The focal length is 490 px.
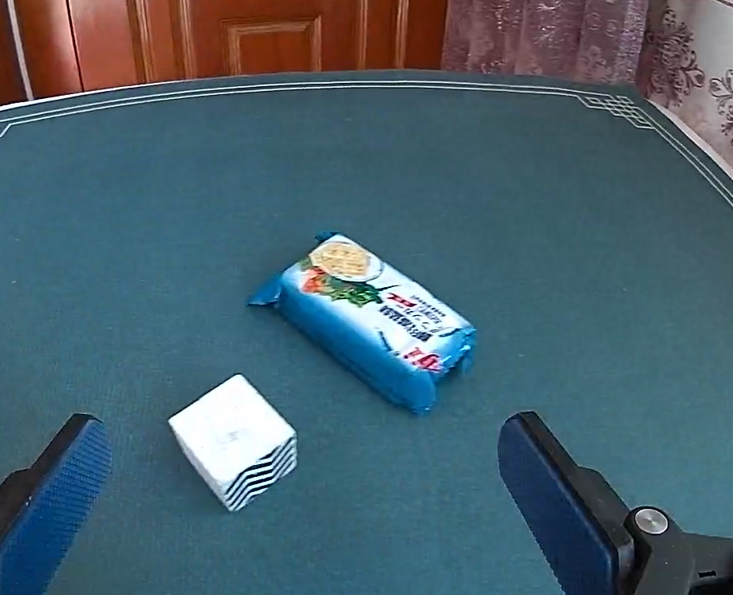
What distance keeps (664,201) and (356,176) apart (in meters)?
0.24

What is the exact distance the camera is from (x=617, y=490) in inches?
6.75

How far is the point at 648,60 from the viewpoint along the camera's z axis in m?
0.49

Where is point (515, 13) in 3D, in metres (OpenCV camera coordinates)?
(0.199, -0.353, 0.528)

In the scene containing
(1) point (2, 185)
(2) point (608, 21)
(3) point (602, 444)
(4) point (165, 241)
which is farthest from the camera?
(2) point (608, 21)

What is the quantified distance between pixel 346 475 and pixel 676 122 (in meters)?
0.51

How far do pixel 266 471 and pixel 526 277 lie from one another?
0.17 metres

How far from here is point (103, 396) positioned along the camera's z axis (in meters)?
0.18

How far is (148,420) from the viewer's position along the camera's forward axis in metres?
0.18

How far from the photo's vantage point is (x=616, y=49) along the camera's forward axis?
1.532 ft

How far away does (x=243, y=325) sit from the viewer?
0.21m

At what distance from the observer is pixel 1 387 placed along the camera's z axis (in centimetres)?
17.4

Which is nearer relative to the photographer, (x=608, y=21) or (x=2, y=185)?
(x=2, y=185)

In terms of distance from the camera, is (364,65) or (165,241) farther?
(364,65)

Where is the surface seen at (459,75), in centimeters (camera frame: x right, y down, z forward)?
(9.6, -21.7, 44.4)

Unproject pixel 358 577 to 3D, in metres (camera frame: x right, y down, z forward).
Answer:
(0.000, 0.093, 0.145)

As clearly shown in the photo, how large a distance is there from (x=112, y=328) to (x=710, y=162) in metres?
0.52

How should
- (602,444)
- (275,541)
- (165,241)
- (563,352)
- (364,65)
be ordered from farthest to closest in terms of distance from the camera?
(364,65) > (165,241) > (563,352) > (602,444) > (275,541)

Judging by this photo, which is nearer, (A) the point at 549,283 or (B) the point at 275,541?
(B) the point at 275,541

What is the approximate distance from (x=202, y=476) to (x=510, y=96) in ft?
1.36

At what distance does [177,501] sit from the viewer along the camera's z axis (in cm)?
15.6

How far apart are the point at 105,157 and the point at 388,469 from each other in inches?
11.20

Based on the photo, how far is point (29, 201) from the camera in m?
0.27
